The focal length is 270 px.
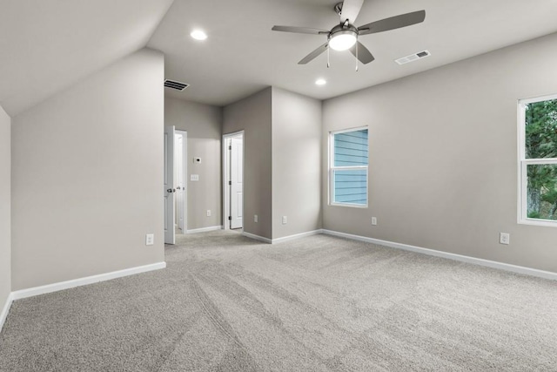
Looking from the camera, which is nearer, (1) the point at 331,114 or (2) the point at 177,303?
(2) the point at 177,303

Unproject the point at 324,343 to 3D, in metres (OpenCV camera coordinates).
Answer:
(0.30, 1.04, 1.80)

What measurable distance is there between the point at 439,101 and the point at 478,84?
0.47 metres

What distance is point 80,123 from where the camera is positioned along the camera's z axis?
8.95ft

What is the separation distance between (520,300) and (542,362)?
1.00 metres

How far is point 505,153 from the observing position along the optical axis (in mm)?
3232

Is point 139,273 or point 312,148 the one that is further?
point 312,148

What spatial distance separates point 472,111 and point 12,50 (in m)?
4.35

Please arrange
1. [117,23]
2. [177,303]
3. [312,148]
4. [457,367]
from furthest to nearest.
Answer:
[312,148] > [177,303] > [117,23] > [457,367]

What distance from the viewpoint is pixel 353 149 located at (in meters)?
5.03

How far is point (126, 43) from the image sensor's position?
258cm

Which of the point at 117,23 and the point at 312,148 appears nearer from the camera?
the point at 117,23

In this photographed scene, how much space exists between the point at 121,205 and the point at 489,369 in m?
3.33

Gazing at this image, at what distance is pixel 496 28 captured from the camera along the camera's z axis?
2.78 meters

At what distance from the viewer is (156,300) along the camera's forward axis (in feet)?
7.98

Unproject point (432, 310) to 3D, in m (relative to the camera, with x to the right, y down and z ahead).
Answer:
(1.28, 1.04, 2.28)

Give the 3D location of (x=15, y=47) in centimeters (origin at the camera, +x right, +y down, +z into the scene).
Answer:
(-129, -68, 134)

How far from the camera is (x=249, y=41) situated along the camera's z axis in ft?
9.87

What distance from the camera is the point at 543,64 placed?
297cm

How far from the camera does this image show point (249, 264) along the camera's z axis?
11.3ft

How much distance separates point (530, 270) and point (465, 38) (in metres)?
2.67

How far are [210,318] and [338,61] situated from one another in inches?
130

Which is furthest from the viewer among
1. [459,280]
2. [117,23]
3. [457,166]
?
[457,166]
